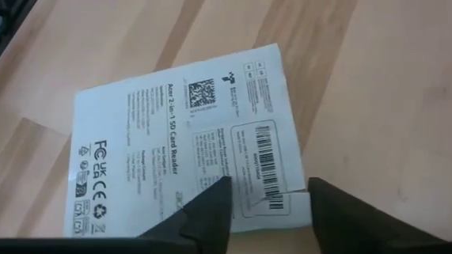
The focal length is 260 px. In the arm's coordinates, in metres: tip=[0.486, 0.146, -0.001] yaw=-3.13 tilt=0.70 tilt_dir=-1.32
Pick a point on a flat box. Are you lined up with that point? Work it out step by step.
Flat box: at (182, 141)
Where the gripper would land if lowered vertically: (271, 185)
Offset right in the image ≈ -0.040 m
Offset up in the image ≈ 0.020 m
Image right, in the arm's axes = (cos(yaw), sin(yaw)) = (cos(-3.13), sin(-3.13)) = (-1.000, -0.012)
Image up, in the arm's axes = (-sin(yaw), cos(yaw)) = (0.012, -1.000)
Move = offset right × image right + offset up × image up = -0.040 × (-1.000, -0.012) + 0.020 × (0.012, -1.000) = (0.040, -0.020) m
Target = tip + move = (0.486, 0.146) + (0.040, -0.020) = (0.526, 0.126) m
Distance to move = √(0.040² + (-0.020)²) = 0.045 m
Lined up (within 0.02 m)? 0.045 ≥ 0.02, so no
